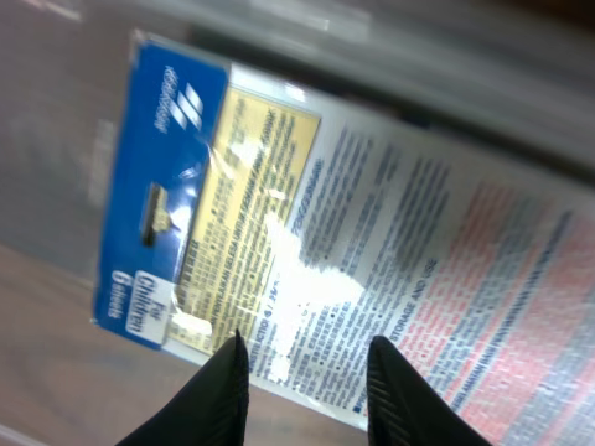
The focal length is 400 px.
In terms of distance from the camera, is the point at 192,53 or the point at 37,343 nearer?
the point at 192,53

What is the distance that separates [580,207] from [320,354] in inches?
3.64

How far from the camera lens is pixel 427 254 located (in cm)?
12.1

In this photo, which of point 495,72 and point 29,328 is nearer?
point 495,72

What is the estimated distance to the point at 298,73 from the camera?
131mm

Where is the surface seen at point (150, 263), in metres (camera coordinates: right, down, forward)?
(-0.051, 0.014, 0.141)

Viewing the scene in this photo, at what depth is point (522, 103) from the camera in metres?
0.12

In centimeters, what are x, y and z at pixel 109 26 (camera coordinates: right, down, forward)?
(-6.4, -6.7, 13.8)

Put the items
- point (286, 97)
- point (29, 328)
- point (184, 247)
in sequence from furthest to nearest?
point (29, 328) > point (184, 247) > point (286, 97)

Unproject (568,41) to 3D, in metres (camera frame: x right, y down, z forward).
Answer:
(0.079, -0.053, 0.114)

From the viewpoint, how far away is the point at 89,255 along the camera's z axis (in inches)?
6.64

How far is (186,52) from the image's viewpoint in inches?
4.60

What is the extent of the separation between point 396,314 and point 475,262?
0.097ft

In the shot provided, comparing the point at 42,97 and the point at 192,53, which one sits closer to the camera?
the point at 192,53

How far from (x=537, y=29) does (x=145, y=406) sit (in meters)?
0.21

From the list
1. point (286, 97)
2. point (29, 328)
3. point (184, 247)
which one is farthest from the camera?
point (29, 328)

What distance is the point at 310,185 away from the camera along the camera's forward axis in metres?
0.12

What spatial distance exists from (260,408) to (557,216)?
0.446 feet

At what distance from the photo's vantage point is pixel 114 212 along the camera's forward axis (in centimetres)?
13.7

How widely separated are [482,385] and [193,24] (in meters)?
0.15

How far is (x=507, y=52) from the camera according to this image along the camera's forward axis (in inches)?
4.64

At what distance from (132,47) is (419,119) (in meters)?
0.10

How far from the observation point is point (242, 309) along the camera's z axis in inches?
5.49
